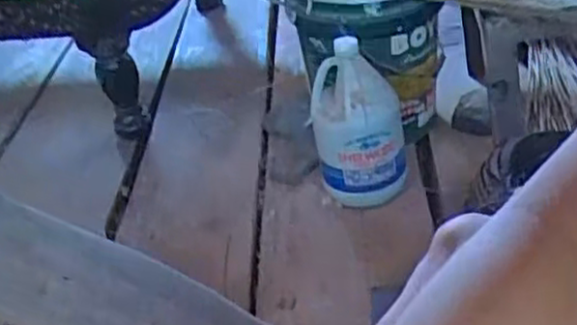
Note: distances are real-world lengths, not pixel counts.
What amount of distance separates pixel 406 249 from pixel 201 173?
0.47 meters

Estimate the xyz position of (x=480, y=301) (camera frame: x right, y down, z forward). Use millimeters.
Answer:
(76, 55, 298)

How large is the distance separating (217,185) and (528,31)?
65.2 centimetres

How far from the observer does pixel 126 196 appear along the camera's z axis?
5.122 feet

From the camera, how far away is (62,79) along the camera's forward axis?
6.425 ft

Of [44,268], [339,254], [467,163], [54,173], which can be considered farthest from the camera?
[54,173]

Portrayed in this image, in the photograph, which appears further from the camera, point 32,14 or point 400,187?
point 32,14

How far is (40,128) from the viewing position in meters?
1.69

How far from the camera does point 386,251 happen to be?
4.224 ft

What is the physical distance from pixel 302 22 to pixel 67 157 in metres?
0.65

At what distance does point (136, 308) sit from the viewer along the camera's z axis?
21.81 inches

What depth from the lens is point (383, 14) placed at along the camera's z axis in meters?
1.32

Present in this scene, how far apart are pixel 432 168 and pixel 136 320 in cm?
97.6

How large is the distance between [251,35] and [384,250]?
110.3 centimetres

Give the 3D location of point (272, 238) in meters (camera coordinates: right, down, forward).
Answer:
(-0.028, 0.133, 1.355)

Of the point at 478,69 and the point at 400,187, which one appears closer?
the point at 400,187

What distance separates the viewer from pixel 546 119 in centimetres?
139.1

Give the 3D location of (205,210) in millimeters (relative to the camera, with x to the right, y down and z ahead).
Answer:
(-152, 88, 1440)

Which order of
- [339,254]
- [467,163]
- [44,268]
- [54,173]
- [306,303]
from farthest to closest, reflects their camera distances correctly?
1. [54,173]
2. [467,163]
3. [339,254]
4. [306,303]
5. [44,268]

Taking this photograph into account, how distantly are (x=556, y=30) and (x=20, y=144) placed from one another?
3.719 feet

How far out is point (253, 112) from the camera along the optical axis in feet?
5.23

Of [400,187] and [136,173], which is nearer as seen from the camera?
[400,187]

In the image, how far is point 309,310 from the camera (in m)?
1.16
